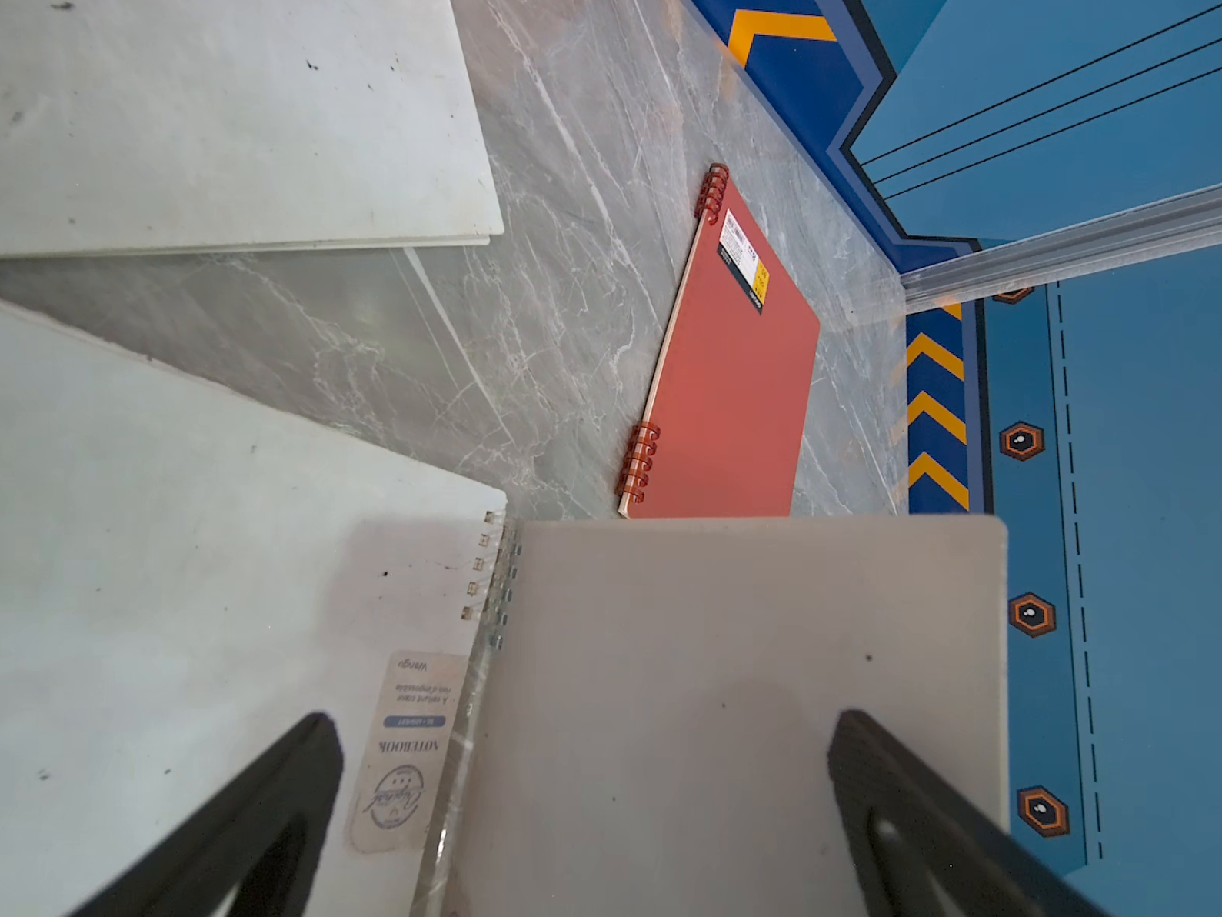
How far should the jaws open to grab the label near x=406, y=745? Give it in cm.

3

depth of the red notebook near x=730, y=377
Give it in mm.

375

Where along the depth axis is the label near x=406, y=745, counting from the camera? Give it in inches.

8

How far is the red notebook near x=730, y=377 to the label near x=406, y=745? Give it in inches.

11

